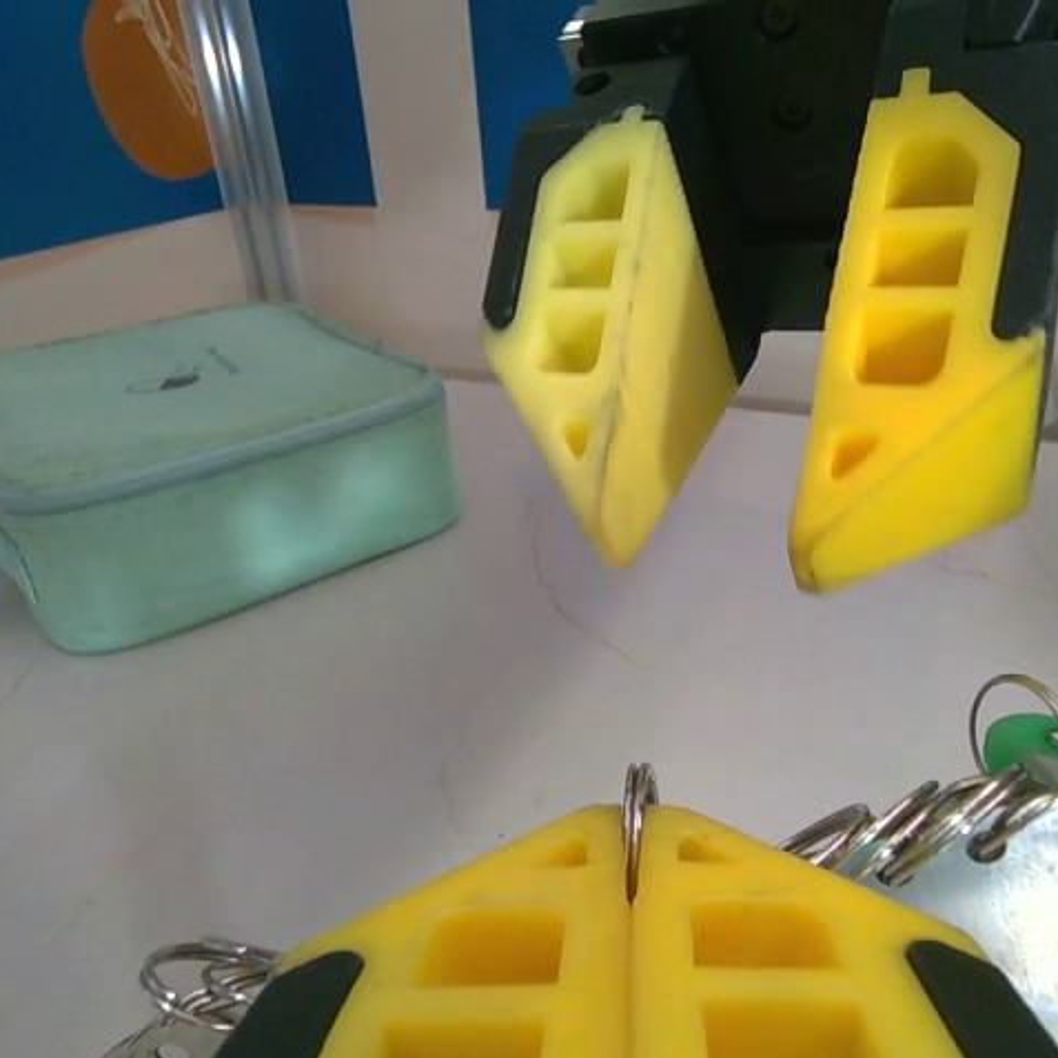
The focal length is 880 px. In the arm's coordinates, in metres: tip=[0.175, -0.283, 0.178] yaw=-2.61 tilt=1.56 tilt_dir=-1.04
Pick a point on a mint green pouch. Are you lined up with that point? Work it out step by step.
Mint green pouch: pixel (163, 475)
Where the gripper would land if it went straight down: below the picture
Error right in the picture ≈ -0.210 m
Error up in the picture ≈ 0.288 m
Picture right, in the arm's axes = (cos(yaw), sin(yaw)) = (cos(-2.61), sin(-2.61)) = (-0.862, -0.507)
Picture up, in the arm's axes = (-sin(yaw), cos(yaw)) = (0.507, -0.862)
Move = error right × picture right + error up × picture up = -0.210 × (-0.862, -0.507) + 0.288 × (0.507, -0.862) = (0.327, -0.142) m
Target = tip + move = (0.175, -0.283) + (0.327, -0.142) = (0.502, -0.425) m
Length of the move = √(0.327² + (-0.142)²) = 0.357 m
Lined up (within 0.02 m)? 0.357 ≥ 0.02, so no
